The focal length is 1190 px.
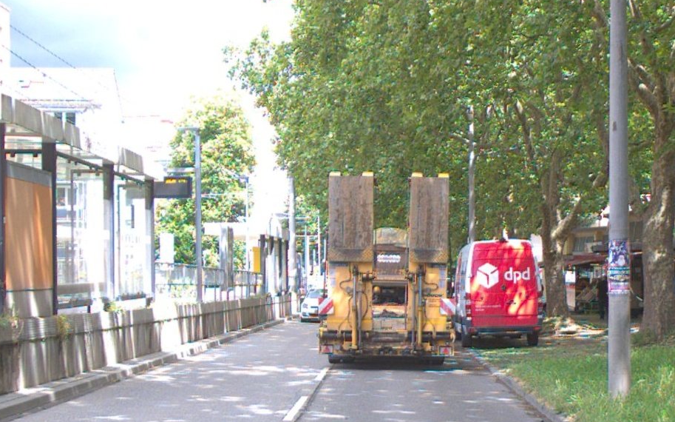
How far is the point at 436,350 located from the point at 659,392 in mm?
8651

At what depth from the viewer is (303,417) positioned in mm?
14214

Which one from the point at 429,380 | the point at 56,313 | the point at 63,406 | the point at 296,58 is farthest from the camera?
the point at 296,58

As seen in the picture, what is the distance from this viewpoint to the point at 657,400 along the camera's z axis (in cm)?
1239

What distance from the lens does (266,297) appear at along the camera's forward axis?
45.3 m

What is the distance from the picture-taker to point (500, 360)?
24.6m

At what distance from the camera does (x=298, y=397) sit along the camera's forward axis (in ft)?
54.7

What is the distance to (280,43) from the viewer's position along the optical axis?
40.7 metres

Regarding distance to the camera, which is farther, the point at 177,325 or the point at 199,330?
the point at 199,330

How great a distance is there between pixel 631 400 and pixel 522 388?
4373 mm

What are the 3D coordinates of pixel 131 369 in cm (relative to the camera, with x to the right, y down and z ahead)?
(-338, 249, 1973)

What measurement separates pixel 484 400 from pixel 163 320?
985cm

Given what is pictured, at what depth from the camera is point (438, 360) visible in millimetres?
23394

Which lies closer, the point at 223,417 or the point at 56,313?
the point at 223,417

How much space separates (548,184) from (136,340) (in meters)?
20.7

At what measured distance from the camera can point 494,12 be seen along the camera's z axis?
1908cm

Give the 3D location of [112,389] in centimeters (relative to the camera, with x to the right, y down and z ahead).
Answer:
(-327, 246, 1740)

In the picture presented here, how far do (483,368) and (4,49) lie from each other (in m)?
50.2

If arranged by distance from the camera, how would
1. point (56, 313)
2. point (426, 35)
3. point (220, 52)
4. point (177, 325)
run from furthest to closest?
1. point (220, 52)
2. point (426, 35)
3. point (177, 325)
4. point (56, 313)

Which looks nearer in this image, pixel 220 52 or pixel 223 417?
pixel 223 417

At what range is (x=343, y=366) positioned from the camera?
23099mm

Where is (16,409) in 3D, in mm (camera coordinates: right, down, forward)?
(-3650, 2160, 13701)

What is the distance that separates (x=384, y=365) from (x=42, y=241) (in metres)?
8.94
